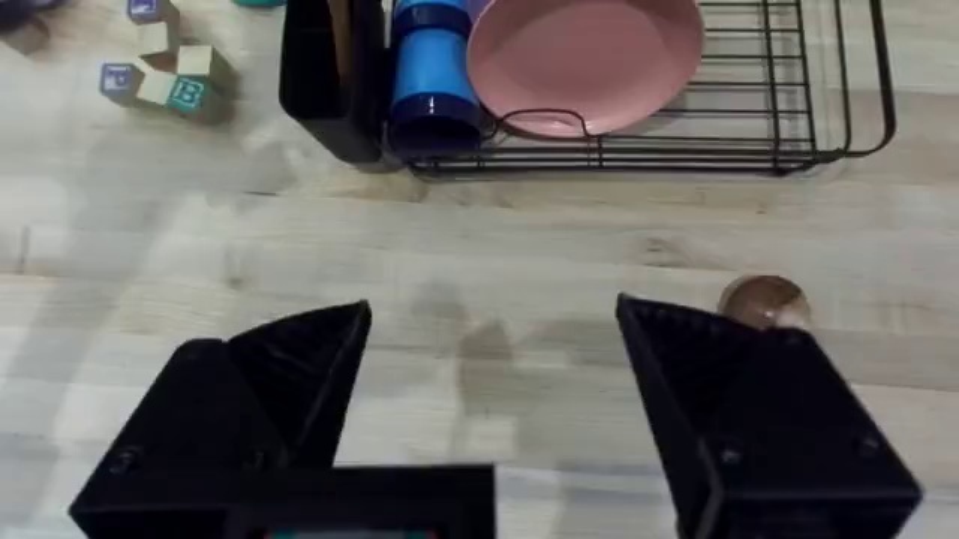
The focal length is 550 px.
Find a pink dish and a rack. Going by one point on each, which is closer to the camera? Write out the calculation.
Pink dish: pixel (591, 57), depth ≈ 43.3 cm
Rack: pixel (740, 126), depth ≈ 51.3 cm
Depths: 43.3 < 51.3
Closer to the camera: pink dish
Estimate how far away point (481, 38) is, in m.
0.400
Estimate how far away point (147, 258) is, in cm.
49.9
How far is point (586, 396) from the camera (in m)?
0.470
